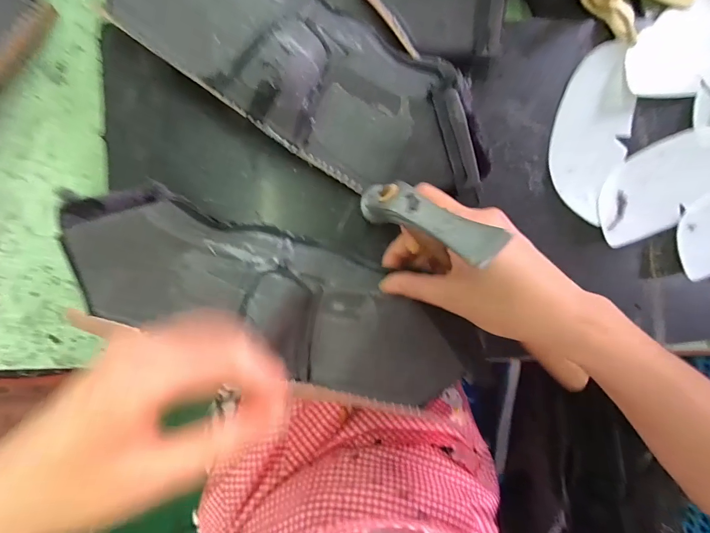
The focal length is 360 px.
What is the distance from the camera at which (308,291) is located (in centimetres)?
27.3

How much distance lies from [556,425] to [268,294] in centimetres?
40.5

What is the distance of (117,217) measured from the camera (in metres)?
0.260

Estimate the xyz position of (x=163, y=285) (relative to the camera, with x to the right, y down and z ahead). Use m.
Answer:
(-0.145, 0.015, 0.271)

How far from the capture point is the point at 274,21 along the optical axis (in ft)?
0.836

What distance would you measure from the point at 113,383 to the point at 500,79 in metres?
0.358

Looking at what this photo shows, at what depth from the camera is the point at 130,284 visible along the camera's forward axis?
0.266 meters

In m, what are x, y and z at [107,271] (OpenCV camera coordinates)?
(-0.181, 0.003, 0.262)

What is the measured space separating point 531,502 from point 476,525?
0.341ft

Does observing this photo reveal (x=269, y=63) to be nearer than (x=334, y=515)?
Yes

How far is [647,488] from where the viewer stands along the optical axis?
0.424 metres

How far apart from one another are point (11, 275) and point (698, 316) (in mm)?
615

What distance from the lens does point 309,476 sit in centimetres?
36.1

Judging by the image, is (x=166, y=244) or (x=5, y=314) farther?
(x=5, y=314)

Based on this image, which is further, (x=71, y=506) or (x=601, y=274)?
(x=601, y=274)

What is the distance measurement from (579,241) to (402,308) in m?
0.178

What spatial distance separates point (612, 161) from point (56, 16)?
0.497 meters

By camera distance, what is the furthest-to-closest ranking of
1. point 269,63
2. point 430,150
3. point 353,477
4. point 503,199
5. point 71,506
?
1. point 353,477
2. point 503,199
3. point 430,150
4. point 269,63
5. point 71,506

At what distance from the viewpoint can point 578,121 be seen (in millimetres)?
323

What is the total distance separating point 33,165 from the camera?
303 millimetres

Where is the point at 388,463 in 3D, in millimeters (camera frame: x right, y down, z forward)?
(35, 205, 374)

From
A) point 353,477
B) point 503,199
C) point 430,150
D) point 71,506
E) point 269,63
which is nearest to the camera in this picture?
point 71,506

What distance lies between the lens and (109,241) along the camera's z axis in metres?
0.261
